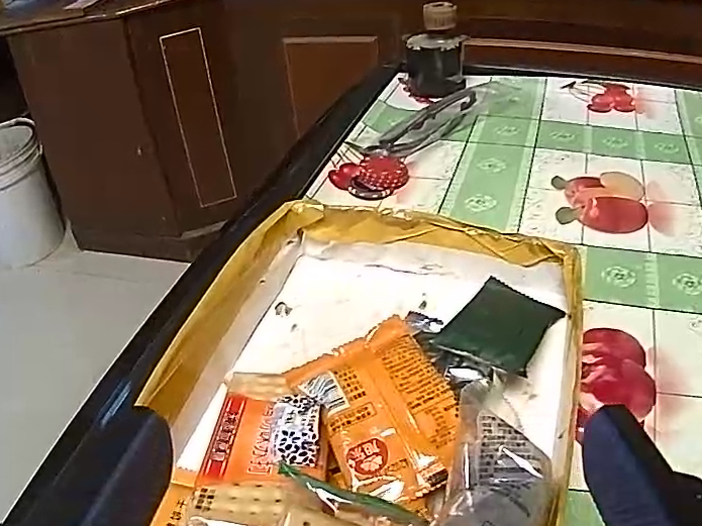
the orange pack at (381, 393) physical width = 2.3 in
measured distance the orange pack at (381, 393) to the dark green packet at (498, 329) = 3.0 in
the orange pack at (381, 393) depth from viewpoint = 10.7 in
